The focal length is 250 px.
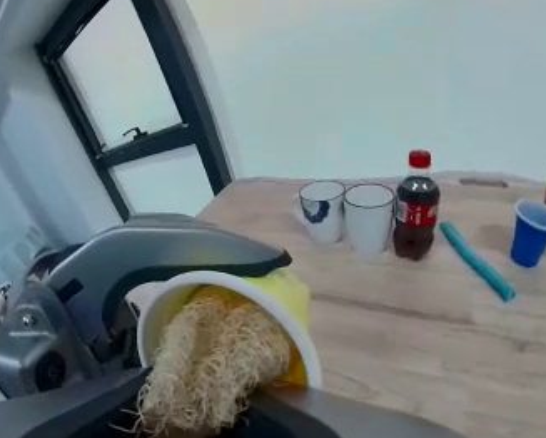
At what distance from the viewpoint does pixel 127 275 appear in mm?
90

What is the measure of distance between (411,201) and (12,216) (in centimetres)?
253.4

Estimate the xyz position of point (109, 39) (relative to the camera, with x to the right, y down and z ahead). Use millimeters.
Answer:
(-705, -909, 917)

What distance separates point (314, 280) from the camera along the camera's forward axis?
1.318 feet

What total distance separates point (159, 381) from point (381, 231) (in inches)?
15.41

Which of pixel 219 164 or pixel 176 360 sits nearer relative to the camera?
pixel 176 360

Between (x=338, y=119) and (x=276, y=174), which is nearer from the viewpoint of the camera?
(x=338, y=119)

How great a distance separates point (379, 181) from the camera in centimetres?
64.4

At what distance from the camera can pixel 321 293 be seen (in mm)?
376

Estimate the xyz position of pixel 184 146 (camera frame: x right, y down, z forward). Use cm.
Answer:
(-40.3, -35.6, 113.6)

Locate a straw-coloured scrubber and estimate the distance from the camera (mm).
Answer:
(207, 366), 77 mm

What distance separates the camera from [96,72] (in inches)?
41.41

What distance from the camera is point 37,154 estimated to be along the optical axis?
3.603ft

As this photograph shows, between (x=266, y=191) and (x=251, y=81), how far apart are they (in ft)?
1.693

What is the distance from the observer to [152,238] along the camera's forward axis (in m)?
0.092

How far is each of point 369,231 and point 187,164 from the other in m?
1.023

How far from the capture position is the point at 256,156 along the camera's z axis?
3.700 feet

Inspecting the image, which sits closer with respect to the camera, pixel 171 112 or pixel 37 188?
pixel 171 112
